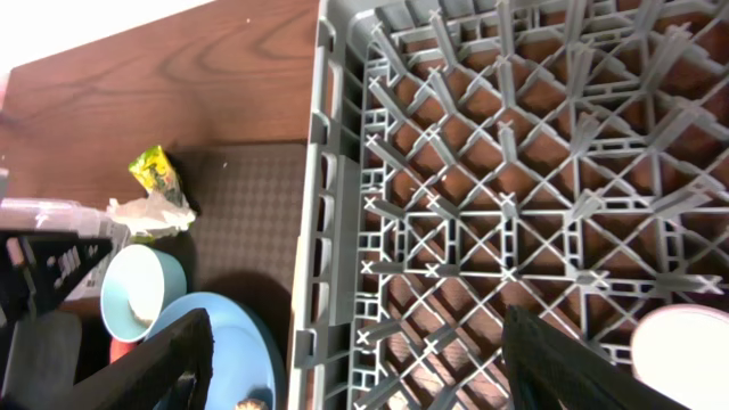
Q: How far into the scene is the point at <407, 384>, counting from the camera, in cm? Format: JSON
A: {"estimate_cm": 34.7}
Q: need distance the point at <267, 82> to the point at <221, 72>
Measure in cm. Format: JSON
A: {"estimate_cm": 9.1}
Q: Report the depth value at the point at <588, 303>. Measure in cm. Format: JSON
A: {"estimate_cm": 29.8}
Q: Distance from camera: which is greater, the point at <688, 357> or the point at <267, 82>? Format: JSON
A: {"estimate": "point at <267, 82>"}
Q: The point at <221, 72> — depth, in cm? Format: JSON
A: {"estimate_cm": 53.6}
Q: Along the viewing direction, how far away is the point at <629, 280>, in cm? Format: JSON
A: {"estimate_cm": 28.2}
Q: Please give distance of the point at <588, 303> from the point at <39, 137>. Measure in cm. Format: JSON
A: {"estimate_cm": 94.8}
Q: Let me know the depth of the point at <39, 137>. Measure in cm. Format: JSON
A: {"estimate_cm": 72.3}
